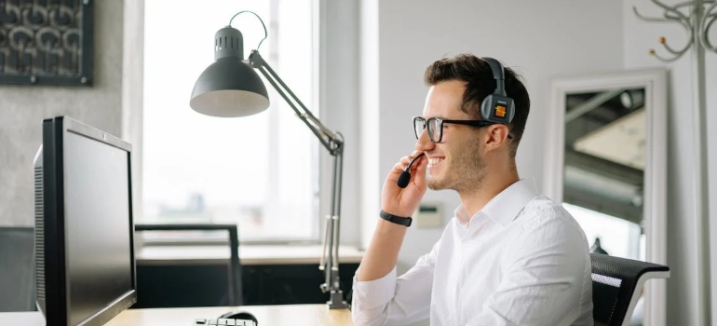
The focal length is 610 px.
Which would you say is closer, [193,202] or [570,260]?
[570,260]

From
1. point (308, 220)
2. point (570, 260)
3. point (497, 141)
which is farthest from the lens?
point (308, 220)

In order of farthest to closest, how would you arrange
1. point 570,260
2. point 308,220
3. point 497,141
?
point 308,220 > point 497,141 > point 570,260

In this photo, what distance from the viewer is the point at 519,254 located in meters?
1.10

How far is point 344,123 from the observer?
280cm

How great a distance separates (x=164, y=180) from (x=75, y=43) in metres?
0.67

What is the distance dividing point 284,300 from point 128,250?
1.23m

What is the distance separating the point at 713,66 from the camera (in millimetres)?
2123

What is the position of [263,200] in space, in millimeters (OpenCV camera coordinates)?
(-424, 169, 2744)

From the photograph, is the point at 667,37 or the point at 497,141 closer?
the point at 497,141

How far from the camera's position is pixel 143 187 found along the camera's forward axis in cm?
266

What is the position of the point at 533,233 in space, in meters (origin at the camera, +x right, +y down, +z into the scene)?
(0.31, 0.13, 1.10)

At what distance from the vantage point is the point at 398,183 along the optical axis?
1.49m

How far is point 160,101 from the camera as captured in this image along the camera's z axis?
2678 mm

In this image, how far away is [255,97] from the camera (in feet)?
5.51

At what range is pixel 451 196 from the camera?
2426mm

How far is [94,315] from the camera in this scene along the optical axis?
1.00 m

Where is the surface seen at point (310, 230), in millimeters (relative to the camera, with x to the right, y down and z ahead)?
(-218, 307, 2777)

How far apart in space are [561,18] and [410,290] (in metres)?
1.54

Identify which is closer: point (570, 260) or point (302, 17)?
point (570, 260)

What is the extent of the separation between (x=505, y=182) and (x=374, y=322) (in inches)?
18.8

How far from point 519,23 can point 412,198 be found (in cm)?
132

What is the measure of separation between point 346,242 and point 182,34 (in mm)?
1178
